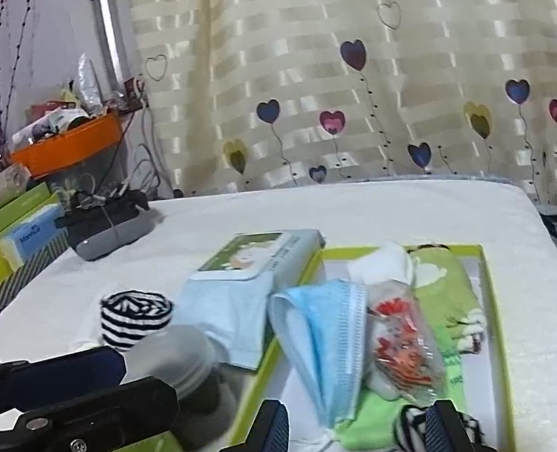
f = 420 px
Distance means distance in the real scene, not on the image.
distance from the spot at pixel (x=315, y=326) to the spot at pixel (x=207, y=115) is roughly 668 mm
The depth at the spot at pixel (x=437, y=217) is 474 mm.
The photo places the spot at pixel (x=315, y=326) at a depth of 229 mm.
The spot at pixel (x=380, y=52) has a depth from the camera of 686 mm.
